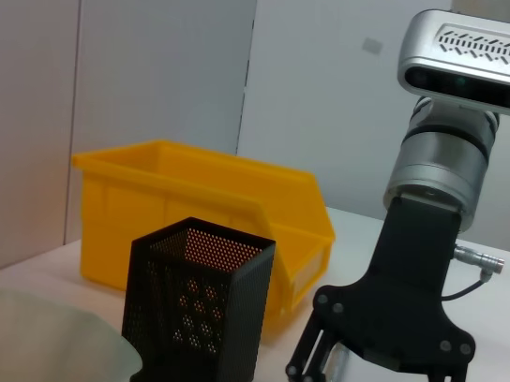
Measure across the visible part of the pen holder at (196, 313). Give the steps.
Actual size ≈ 9.6 cm
Opposite edges: (125, 301), (262, 320)
Size in the image = sqrt((262 - 125)^2 + (320 - 301)^2) = 138 px
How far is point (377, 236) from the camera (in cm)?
82.1
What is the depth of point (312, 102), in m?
0.97
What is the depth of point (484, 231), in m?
2.93
